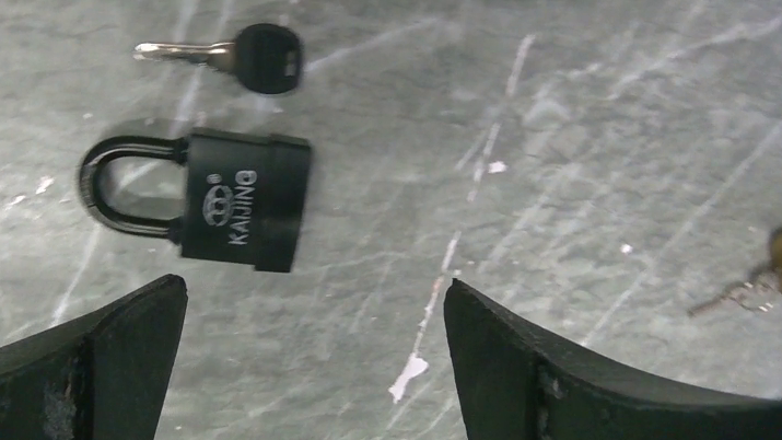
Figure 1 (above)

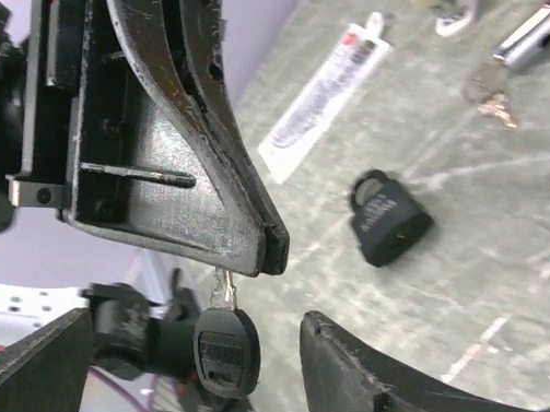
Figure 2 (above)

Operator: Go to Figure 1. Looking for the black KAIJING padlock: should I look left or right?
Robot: left
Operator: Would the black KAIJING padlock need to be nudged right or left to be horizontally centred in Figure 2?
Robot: left
